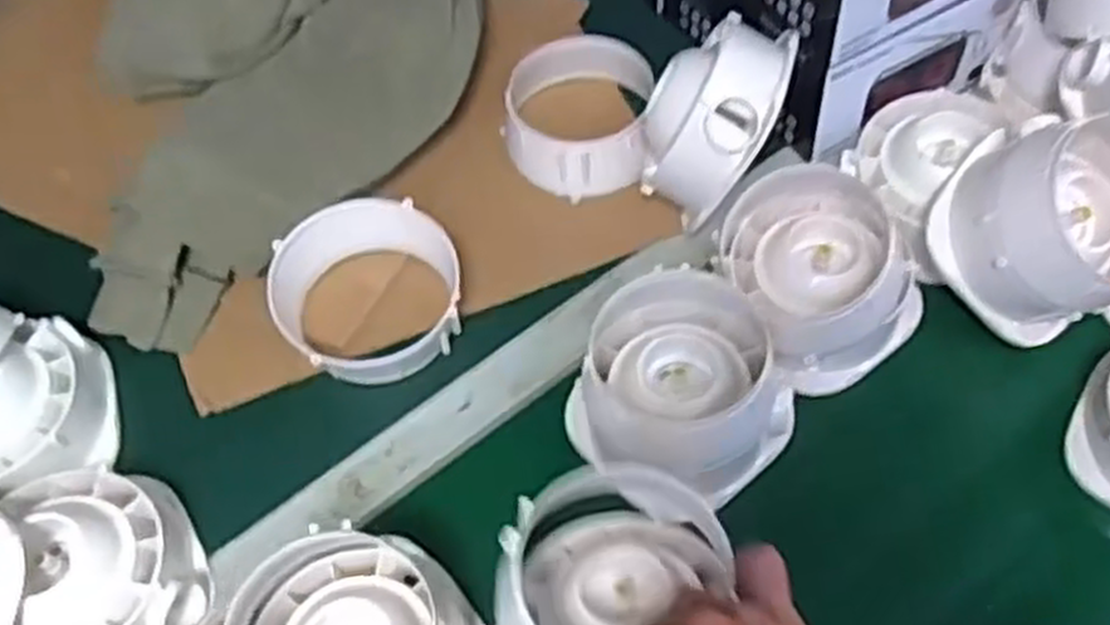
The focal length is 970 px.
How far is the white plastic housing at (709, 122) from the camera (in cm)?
71.4
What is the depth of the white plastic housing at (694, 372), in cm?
65.4
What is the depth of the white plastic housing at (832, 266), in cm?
70.6
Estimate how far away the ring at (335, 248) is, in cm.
69.6
